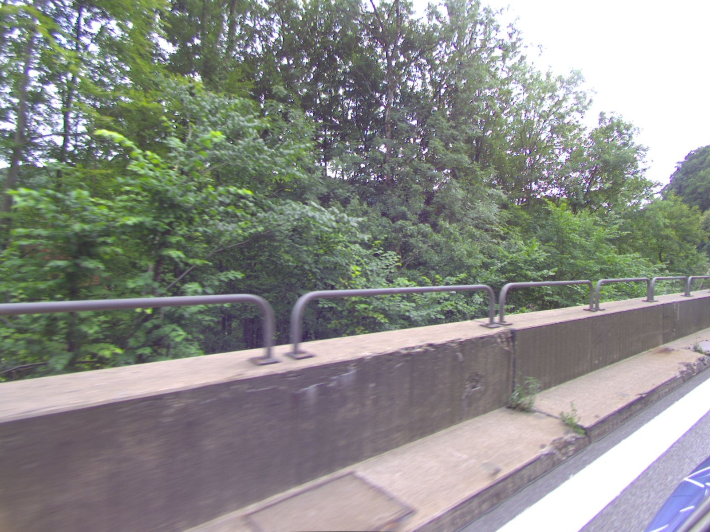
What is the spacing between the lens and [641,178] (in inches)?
1214

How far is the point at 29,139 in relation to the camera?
1115cm

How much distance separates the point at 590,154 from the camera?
30.6 meters

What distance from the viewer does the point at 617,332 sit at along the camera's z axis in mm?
6016

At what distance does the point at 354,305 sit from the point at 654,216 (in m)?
34.5

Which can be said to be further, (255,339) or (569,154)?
(569,154)

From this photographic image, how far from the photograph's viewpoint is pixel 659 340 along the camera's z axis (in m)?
7.30

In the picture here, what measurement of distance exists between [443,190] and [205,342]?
11.5 metres

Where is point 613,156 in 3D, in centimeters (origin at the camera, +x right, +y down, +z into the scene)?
(1575, -646, 2718)

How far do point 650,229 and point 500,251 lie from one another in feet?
84.9

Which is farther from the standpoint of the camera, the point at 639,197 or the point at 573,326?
the point at 639,197

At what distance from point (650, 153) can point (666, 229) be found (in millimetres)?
9178

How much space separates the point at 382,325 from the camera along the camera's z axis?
1000 centimetres

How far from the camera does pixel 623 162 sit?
1081 inches

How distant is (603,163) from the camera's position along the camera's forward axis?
2731cm

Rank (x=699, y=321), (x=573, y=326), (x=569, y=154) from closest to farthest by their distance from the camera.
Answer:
(x=573, y=326), (x=699, y=321), (x=569, y=154)

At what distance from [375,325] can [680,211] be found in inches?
1434

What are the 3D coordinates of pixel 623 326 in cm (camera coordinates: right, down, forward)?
(375, 81, 627)

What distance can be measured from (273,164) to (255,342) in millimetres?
21625

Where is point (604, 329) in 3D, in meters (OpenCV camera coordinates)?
(3.15, 0.77, 5.66)

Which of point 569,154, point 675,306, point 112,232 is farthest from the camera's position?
point 569,154

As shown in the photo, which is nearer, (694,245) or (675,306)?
(675,306)

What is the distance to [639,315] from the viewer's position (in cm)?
664
